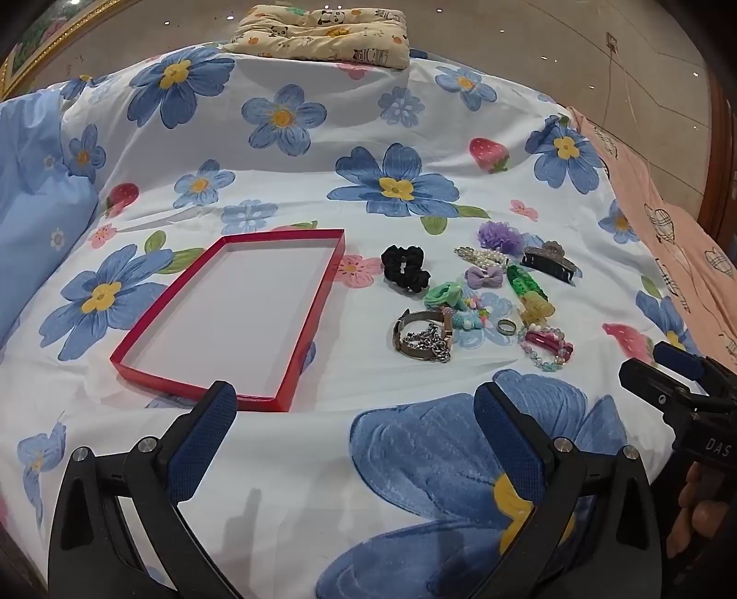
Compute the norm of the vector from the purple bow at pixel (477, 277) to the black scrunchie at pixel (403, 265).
0.097 m
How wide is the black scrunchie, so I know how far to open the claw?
0.048 m
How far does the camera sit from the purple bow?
0.337 m
